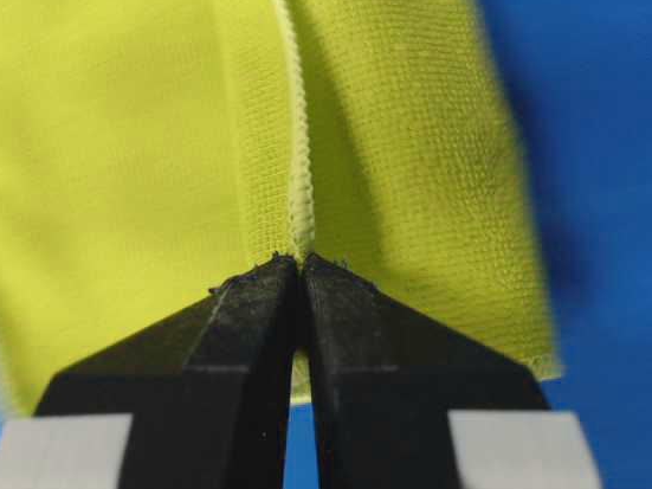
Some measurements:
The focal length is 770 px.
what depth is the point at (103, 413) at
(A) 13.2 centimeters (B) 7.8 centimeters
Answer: B
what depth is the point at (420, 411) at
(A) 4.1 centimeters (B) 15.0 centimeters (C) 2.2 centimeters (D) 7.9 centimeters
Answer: D
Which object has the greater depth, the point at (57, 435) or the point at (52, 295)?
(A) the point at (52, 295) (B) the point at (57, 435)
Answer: A
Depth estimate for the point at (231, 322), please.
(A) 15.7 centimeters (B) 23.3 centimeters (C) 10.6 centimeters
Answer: C
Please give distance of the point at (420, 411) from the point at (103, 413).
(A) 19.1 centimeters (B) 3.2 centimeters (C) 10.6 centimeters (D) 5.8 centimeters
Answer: B
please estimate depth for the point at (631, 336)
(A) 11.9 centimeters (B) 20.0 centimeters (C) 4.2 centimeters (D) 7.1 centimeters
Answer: B
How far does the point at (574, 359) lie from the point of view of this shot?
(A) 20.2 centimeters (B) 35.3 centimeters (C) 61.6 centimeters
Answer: A
